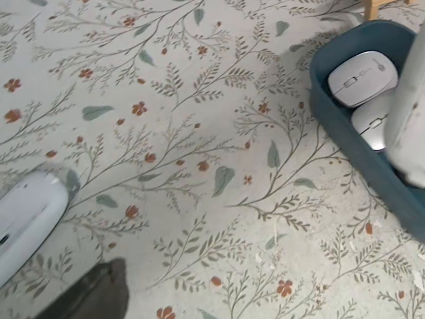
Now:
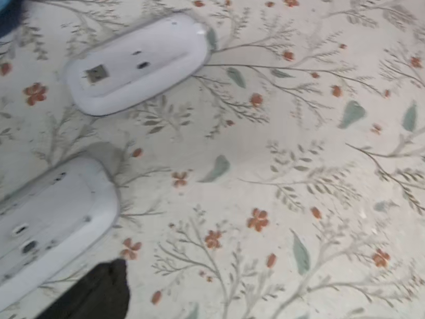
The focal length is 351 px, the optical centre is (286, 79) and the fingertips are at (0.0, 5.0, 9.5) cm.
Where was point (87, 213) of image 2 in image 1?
out of view
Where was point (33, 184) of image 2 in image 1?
out of view
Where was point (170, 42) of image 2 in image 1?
[26, 205]
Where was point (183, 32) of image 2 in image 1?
[37, 189]
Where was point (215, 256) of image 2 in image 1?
out of view
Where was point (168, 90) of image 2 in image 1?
[40, 247]
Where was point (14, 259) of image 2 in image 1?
out of view
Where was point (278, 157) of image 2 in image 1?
[167, 251]
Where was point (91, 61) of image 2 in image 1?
out of view
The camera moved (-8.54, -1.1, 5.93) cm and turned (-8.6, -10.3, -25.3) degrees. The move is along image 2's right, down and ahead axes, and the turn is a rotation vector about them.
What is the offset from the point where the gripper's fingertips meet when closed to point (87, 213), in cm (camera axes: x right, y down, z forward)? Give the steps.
In image 1: out of view, so can't triangulate
Depth ≈ 22.9 cm
Right of the camera ≈ -13.0 cm
Down from the camera ≈ 8.2 cm
From the fingertips = (right, down, depth) - fingertips = (-13.0, 8.2, 22.9) - (0.0, 5.0, 9.5) = (-13.0, 3.2, 13.4) cm
Would the fingertips close on that exact spot? no
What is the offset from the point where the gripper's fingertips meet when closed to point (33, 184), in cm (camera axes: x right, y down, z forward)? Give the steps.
In image 1: out of view, so can't triangulate
Depth ≈ 23.2 cm
Right of the camera ≈ -16.8 cm
Down from the camera ≈ 6.5 cm
From the fingertips = (right, down, depth) - fingertips = (-16.8, 6.5, 23.2) - (0.0, 5.0, 9.5) = (-16.8, 1.5, 13.7) cm
Would the fingertips close on that exact spot? no
